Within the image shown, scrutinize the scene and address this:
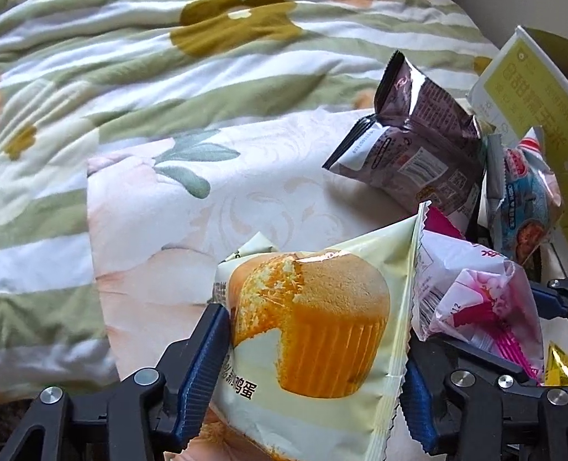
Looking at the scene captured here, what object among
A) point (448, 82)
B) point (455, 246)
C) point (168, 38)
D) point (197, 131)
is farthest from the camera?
point (448, 82)

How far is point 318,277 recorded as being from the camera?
10.1 cm

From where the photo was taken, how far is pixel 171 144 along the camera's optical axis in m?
0.252

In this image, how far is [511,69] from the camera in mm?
266

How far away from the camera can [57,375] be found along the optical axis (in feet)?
1.157

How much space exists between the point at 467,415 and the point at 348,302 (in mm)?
46

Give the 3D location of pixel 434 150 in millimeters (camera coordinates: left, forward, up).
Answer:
(-100, 209, 54)

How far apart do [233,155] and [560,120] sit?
302 mm

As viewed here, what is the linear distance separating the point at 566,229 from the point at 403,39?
0.656 m

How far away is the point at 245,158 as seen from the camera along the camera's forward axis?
252mm

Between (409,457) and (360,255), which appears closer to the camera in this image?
(360,255)

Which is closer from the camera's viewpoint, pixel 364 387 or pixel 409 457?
pixel 364 387

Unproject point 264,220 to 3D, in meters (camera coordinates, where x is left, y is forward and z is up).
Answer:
(0.013, 0.231, 0.007)

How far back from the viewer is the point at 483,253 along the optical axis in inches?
5.83

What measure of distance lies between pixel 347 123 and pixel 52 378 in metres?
0.482

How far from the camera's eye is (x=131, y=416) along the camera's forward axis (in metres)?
0.064

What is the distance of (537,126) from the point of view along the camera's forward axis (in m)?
0.256

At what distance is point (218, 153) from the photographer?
0.824ft

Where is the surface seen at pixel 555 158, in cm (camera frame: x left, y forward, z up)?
(-26.5, 25.1, 7.1)

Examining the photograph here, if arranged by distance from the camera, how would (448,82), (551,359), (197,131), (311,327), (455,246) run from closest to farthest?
(311,327)
(455,246)
(551,359)
(197,131)
(448,82)

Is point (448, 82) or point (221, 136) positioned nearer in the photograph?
point (221, 136)

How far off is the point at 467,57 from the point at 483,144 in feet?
2.462

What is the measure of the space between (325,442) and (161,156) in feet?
0.731
